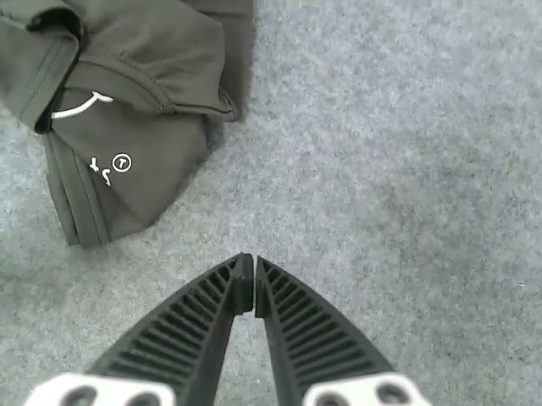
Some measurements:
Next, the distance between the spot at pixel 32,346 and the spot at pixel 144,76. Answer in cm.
Somewhere around 19.5 centimeters.
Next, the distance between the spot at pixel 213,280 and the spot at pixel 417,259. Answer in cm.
Somewhere around 20.4 centimeters.
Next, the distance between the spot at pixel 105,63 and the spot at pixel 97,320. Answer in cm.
Somewhere around 17.2 centimeters.
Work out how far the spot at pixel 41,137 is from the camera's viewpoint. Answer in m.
Approximately 0.271 meters.
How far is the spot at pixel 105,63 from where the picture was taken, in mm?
244 millimeters.
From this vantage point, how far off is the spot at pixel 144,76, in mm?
242 millimeters or so.
